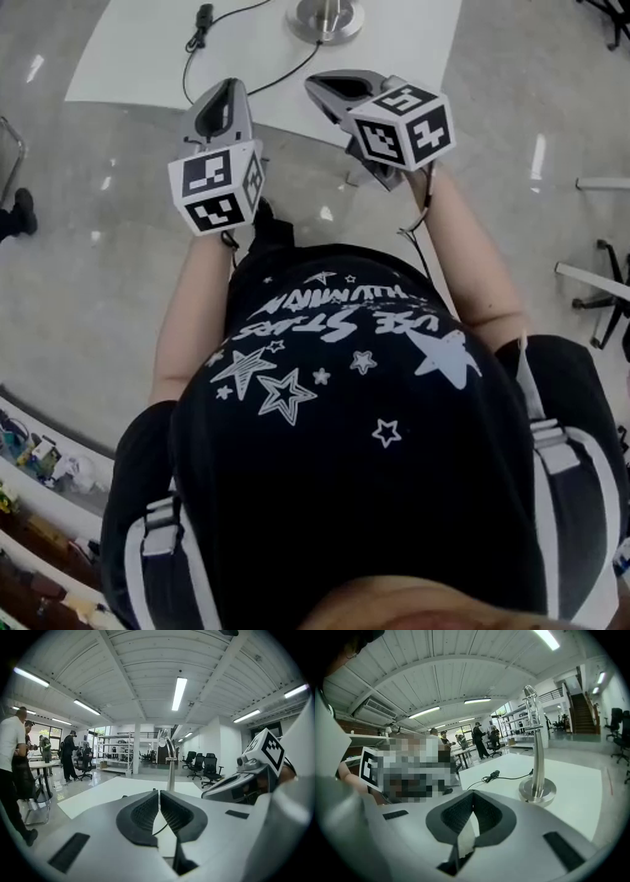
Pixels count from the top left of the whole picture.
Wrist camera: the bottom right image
the inline switch at <492, 775> distance from lens:
0.41m.
the spot at <419, 702> distance from lens:
2.00m.
the spot at <470, 710> distance from lens:
4.30m.
the spot at <416, 699> distance from lens:
1.76m.
the spot at <447, 715> distance from lens:
4.07m.
the spot at <497, 691> distance from lens:
2.65m.
